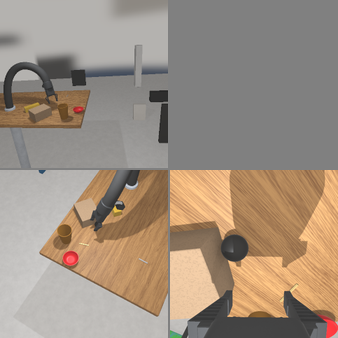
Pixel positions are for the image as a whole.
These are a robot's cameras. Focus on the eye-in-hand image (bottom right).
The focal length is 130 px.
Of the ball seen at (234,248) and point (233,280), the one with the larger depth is point (233,280).
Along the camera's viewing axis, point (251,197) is 6.8 inches out.
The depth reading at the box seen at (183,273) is 6.1 inches.
